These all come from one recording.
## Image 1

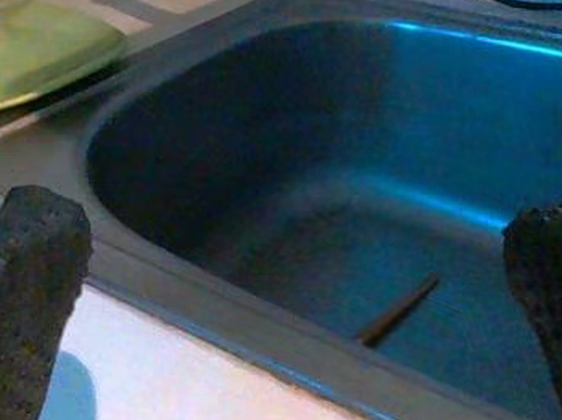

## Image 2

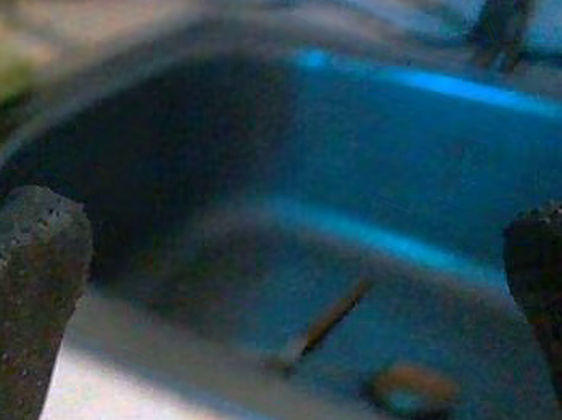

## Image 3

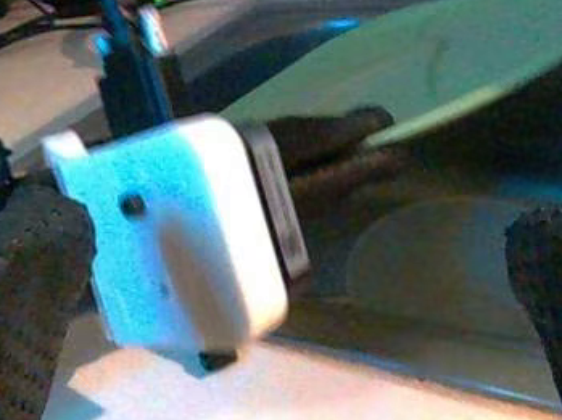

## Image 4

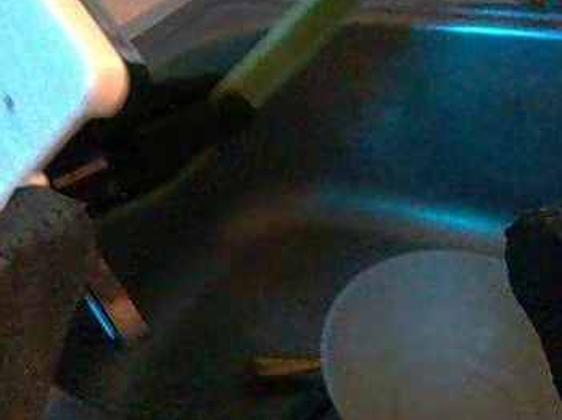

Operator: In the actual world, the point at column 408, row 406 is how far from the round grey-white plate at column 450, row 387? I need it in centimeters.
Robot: Approximately 2.7 cm
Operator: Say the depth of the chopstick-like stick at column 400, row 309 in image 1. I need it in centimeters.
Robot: Approximately 48.8 cm
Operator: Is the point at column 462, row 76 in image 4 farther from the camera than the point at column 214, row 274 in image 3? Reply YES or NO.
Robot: YES
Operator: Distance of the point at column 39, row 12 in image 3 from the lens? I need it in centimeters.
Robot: Approximately 81.0 cm
